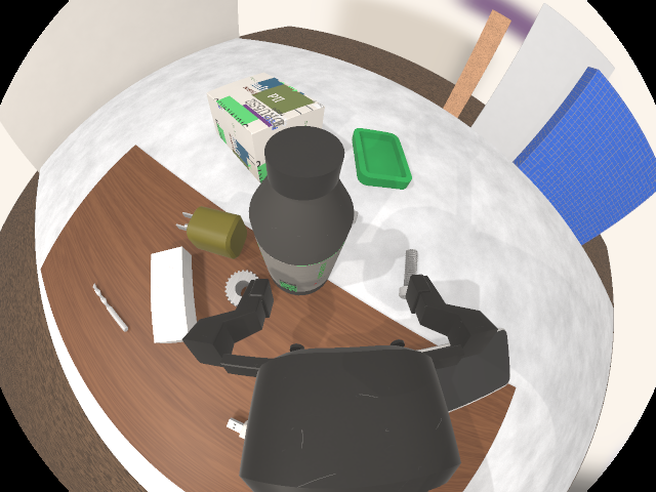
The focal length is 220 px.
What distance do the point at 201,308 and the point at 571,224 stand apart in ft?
4.74

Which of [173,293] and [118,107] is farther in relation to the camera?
[118,107]

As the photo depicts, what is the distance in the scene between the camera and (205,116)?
0.890 ft

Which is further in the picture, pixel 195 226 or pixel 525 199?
pixel 525 199

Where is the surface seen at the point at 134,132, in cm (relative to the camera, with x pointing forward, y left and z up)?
(24.9, 34.1, 20.0)

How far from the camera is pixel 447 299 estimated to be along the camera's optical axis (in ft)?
0.65

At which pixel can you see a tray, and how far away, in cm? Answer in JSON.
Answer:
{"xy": [380, 159], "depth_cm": 26.0}

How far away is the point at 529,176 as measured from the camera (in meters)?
0.71

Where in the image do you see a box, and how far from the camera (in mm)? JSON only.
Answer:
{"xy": [259, 116], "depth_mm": 176}

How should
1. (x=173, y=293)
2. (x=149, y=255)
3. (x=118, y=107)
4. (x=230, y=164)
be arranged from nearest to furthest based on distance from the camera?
1. (x=173, y=293)
2. (x=149, y=255)
3. (x=230, y=164)
4. (x=118, y=107)

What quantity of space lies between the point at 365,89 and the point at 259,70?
0.23 meters

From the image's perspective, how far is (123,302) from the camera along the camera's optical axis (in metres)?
0.15

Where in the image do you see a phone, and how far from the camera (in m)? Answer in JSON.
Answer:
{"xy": [476, 373], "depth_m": 0.158}

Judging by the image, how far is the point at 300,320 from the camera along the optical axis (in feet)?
0.57

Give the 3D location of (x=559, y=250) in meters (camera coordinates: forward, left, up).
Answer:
(0.262, -0.447, -0.009)

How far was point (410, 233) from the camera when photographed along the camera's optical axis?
223mm

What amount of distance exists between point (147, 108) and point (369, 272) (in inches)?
20.24

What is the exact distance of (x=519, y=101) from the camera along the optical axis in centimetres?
86.2

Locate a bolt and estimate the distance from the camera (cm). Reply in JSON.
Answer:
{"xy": [409, 270], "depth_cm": 19.0}

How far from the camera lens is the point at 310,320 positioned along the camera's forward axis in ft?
0.57

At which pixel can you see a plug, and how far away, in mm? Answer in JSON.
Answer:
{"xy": [215, 232], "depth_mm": 156}

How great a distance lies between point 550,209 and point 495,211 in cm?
25.0

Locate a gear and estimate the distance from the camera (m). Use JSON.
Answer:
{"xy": [238, 285], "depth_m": 0.164}
